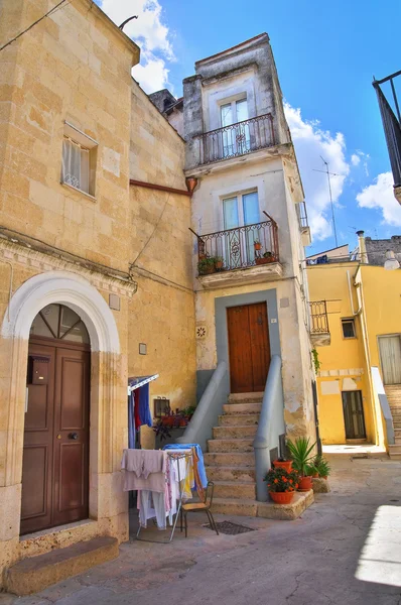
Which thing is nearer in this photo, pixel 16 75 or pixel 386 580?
pixel 386 580

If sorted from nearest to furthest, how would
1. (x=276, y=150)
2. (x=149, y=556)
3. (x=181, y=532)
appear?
(x=149, y=556)
(x=181, y=532)
(x=276, y=150)

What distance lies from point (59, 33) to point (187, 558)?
280 inches

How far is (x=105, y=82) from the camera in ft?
23.2

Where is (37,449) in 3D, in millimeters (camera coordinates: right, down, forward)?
(-1904, 1716, 5223)

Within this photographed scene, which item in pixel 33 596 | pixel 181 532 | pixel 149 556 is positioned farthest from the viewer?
pixel 181 532

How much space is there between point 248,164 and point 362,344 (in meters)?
11.9

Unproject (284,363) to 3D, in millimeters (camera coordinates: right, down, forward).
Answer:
(1850, 1340, 9812)

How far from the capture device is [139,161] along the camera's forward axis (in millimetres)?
9836

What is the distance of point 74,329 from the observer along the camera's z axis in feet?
20.0

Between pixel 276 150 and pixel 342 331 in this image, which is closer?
pixel 276 150

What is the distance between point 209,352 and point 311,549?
5667 mm

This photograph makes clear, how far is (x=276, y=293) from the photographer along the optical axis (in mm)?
10250

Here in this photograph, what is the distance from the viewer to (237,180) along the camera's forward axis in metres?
11.3

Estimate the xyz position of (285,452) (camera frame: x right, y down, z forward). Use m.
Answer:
(1.77, 3.11, 9.27)

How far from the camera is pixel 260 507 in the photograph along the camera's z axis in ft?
23.5

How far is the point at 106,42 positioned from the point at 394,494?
9584mm

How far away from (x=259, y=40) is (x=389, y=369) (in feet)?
44.8

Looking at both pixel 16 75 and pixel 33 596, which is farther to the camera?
pixel 16 75

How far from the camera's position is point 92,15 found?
22.6 feet

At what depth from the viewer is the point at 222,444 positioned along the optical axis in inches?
343

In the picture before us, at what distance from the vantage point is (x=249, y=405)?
962cm

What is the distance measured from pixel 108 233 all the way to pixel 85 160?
1185 mm
